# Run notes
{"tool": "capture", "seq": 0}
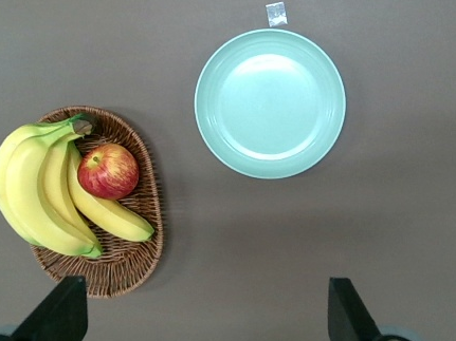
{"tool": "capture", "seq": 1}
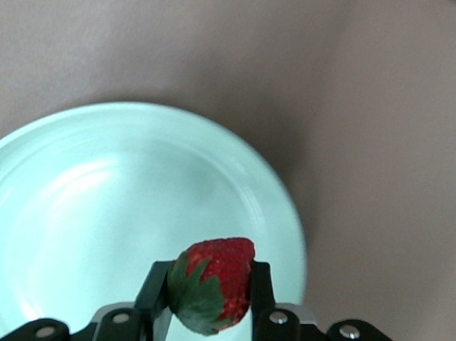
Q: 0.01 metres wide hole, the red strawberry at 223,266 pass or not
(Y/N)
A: N
